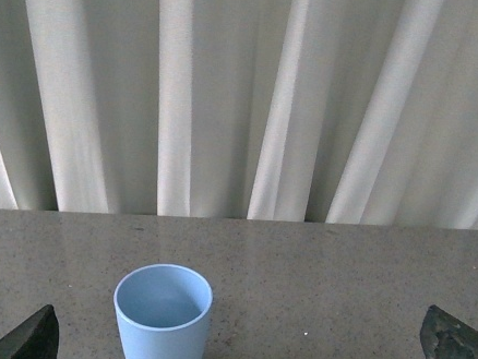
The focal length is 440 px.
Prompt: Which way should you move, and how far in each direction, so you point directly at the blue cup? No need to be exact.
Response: 0.03 metres to the left and 0.15 metres down.

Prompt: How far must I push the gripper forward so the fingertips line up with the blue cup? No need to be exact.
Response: 0.15 metres.

